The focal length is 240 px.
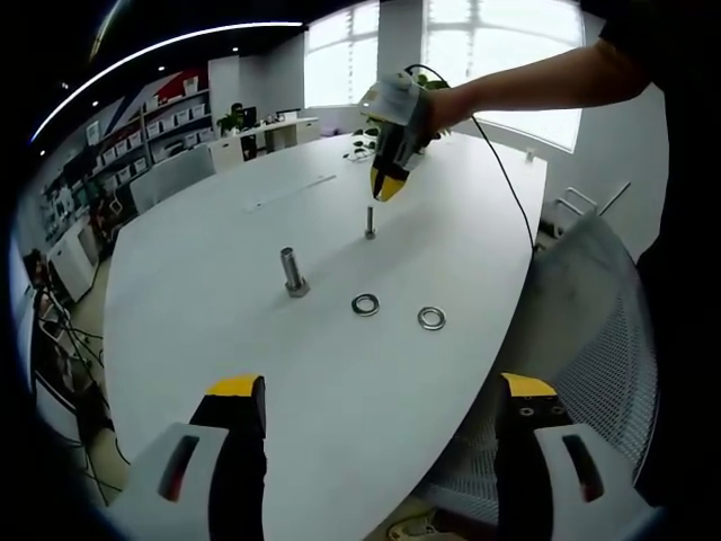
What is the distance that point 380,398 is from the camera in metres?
0.209

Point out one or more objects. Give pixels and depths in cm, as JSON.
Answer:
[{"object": "bench", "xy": [204, 248], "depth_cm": 39.6}]

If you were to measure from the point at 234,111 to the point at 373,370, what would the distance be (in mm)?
3525

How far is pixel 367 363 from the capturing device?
23.8 cm

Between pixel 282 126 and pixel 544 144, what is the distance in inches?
115.01

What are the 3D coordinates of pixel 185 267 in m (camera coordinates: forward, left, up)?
(0.351, 0.360, 0.016)

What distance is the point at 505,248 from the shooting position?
40.4cm

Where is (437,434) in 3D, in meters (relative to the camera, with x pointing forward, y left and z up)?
(0.179, -0.059, -0.146)

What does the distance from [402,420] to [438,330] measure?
11.6 centimetres

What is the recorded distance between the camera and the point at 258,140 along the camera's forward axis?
239.1cm

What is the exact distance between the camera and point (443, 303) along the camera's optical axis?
301 millimetres

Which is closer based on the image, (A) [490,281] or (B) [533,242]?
(A) [490,281]

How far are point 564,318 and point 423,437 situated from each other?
228mm

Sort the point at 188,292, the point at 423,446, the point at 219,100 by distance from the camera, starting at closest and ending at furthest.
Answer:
the point at 423,446 < the point at 188,292 < the point at 219,100

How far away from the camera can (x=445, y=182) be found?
661 millimetres

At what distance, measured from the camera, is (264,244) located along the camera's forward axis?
1.316ft

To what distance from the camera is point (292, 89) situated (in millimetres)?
2932
